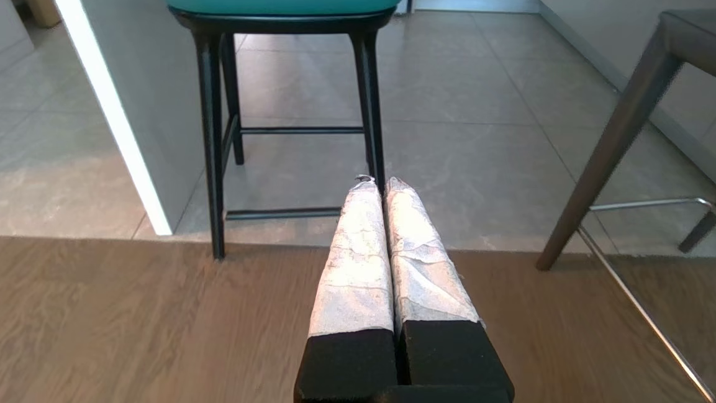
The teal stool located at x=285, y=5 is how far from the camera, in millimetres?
Looks like 585 millimetres.
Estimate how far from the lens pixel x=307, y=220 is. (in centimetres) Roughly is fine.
That's 106 centimetres.
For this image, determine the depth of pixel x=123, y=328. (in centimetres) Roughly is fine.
Pixel x=123, y=328 sits about 80 centimetres away.
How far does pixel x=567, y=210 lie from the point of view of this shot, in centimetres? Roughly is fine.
Looks like 86 centimetres.
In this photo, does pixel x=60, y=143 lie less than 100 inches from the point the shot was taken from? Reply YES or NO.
YES
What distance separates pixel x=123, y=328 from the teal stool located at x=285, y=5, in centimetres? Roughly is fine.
Estimated: 70 centimetres.
